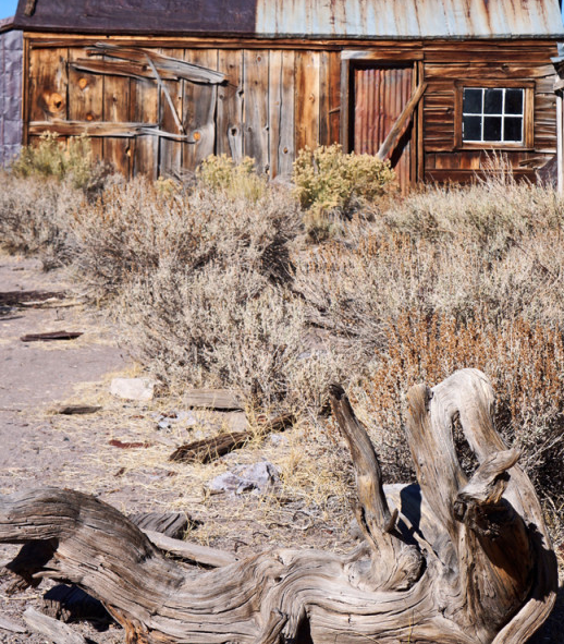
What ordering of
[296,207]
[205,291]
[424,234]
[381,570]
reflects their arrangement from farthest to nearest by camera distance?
[296,207], [424,234], [205,291], [381,570]

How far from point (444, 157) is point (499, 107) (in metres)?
1.30

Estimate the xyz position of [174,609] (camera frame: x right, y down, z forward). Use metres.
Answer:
(-0.35, 0.94, 2.88)

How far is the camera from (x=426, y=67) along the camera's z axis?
1513cm

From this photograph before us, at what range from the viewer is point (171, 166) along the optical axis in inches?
605

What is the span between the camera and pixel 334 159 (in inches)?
502

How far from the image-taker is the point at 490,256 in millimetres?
7932

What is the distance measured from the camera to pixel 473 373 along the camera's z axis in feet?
9.37

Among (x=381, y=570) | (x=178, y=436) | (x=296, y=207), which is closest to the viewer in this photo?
(x=381, y=570)

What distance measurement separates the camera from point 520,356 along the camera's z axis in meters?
3.88

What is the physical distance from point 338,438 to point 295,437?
2.94 feet

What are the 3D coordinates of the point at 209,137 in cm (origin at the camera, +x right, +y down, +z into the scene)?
(-129, -327, 1533)

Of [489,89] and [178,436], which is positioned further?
[489,89]

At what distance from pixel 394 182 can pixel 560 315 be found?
386 inches

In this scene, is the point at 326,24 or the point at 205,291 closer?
the point at 205,291

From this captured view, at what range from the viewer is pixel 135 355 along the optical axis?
6561 millimetres

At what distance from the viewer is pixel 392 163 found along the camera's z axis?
1532cm

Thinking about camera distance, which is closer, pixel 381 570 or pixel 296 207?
pixel 381 570

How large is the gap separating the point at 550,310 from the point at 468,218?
416 centimetres

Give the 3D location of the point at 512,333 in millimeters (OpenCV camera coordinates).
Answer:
(1114, 58, 4166)

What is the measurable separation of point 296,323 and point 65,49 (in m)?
11.0

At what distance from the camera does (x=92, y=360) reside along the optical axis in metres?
7.11

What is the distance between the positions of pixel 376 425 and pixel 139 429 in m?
1.84
